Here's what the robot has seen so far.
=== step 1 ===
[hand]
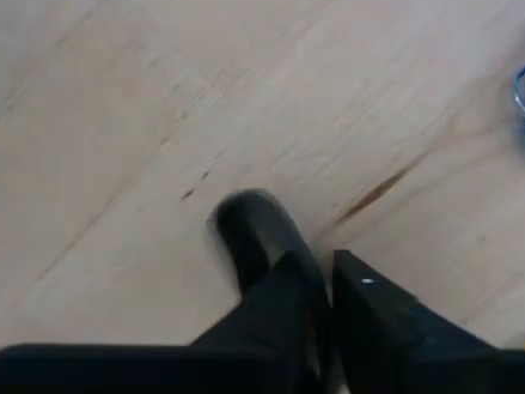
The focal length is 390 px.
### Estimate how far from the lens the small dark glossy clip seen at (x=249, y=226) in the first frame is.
10.0 centimeters

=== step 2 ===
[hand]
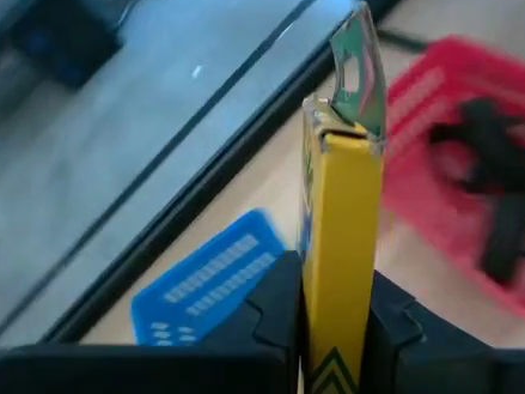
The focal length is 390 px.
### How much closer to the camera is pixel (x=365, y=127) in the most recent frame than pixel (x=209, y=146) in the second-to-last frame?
4.0 centimeters

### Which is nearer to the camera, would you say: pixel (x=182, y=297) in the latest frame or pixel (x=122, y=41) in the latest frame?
pixel (x=182, y=297) in the latest frame

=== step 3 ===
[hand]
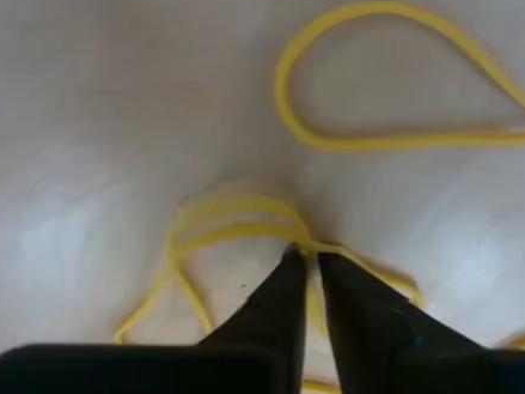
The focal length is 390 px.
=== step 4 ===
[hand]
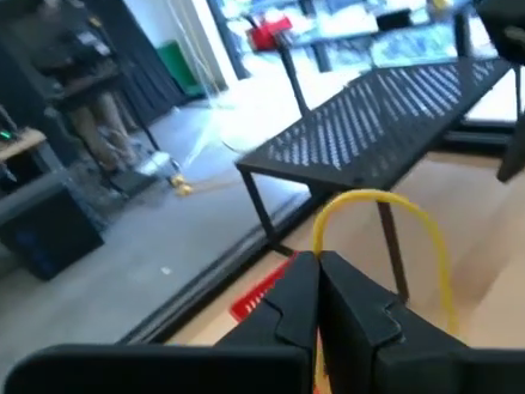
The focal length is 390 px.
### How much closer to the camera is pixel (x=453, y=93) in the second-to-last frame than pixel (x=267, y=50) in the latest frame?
253.9 centimeters

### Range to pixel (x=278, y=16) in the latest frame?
257.7 centimeters

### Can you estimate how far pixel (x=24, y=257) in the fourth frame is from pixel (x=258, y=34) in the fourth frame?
209.3 centimeters

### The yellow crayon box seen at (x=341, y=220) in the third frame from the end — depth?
6.1 centimeters

